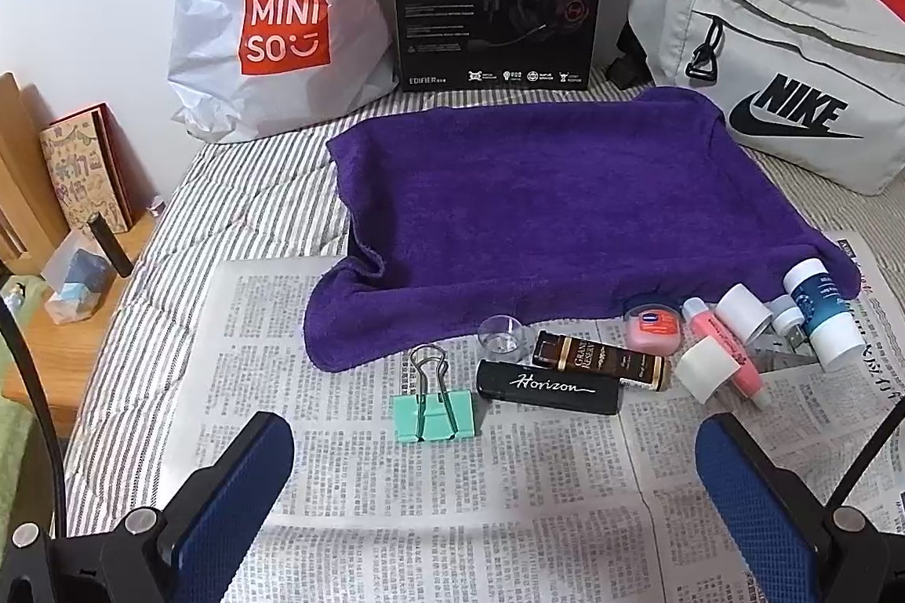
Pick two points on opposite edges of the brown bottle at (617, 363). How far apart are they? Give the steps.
Physical size ≈ 8.1 cm
Edge pixels: (533, 347), (668, 374)
Size in pixels = sqrt((668 - 533)^2 + (374 - 347)^2) = 138 px
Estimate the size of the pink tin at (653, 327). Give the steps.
Physical size ≈ 2.9 cm
Edge pixels: (653, 306), (653, 354)
Size in pixels = 354 - 306 = 48 px
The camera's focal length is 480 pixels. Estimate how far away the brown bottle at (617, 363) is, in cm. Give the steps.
Distance from the camera = focal length * physical size / size in pixels = 480 * 8.1 / 138 = 28.2 cm
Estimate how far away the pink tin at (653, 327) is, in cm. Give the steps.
Distance from the camera = focal length * physical size / size in pixels = 480 * 2.9 / 48 = 29.0 cm
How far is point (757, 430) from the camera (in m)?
0.245
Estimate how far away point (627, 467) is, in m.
0.235
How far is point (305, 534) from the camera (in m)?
0.204
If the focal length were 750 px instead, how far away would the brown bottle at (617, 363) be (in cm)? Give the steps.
Distance from the camera = focal length * physical size / size in pixels = 750 * 8.1 / 138 = 44.0 cm
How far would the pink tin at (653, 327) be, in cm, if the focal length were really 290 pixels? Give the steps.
Distance from the camera = focal length * physical size / size in pixels = 290 * 2.9 / 48 = 17.5 cm
